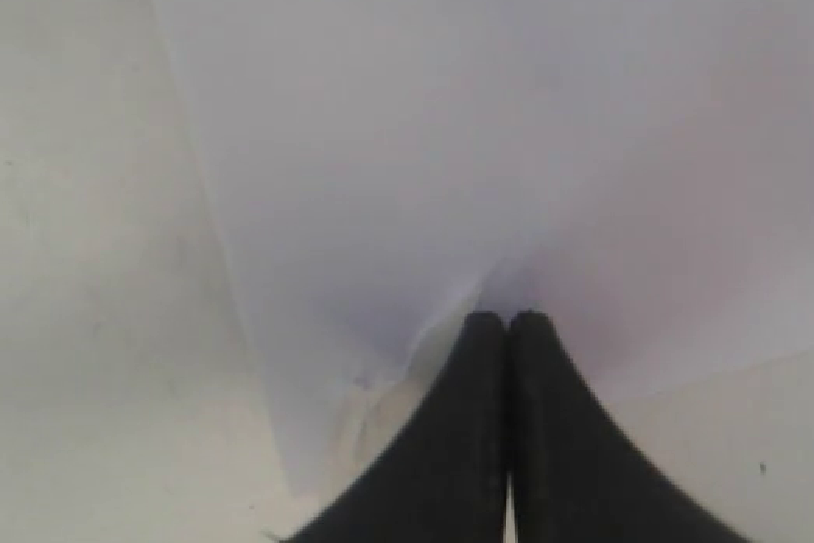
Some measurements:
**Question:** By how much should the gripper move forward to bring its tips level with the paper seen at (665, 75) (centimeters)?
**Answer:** about 2.1 centimeters

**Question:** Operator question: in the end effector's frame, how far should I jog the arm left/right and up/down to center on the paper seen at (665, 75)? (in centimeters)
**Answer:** right: 2.6 centimeters and up: 4.2 centimeters

